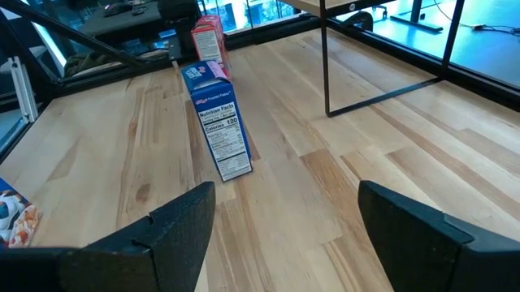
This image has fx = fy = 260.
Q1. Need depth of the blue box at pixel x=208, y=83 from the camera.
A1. Around 24.8cm.

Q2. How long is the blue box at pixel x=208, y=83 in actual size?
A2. Around 13.5cm.

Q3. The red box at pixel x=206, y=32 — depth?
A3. Around 43.4cm.

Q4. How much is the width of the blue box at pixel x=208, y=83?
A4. Around 4.1cm.

